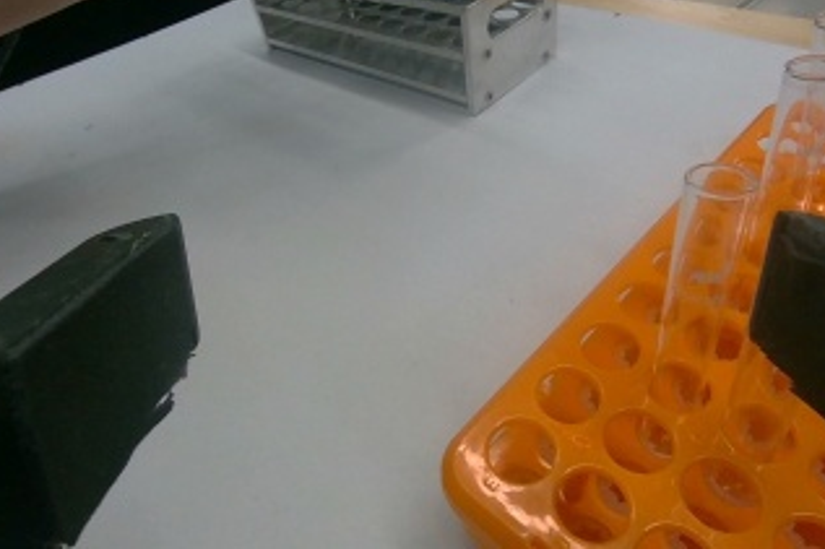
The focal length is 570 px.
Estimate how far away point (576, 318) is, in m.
0.186
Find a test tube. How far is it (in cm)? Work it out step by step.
Position in the image: (722, 186)
Opposite edges: (671, 281), (727, 293)
Apparent span = √((727 - 671)² + (293 - 281)²) = 57 px
True span ≈ 1.4 cm
Depth = focal length × true span / apparent span = 570 × 1.4 / 57 = 14.0 cm
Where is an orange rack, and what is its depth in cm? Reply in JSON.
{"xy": [579, 469], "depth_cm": 14.9}
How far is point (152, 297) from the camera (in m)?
0.076
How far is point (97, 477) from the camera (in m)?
0.065
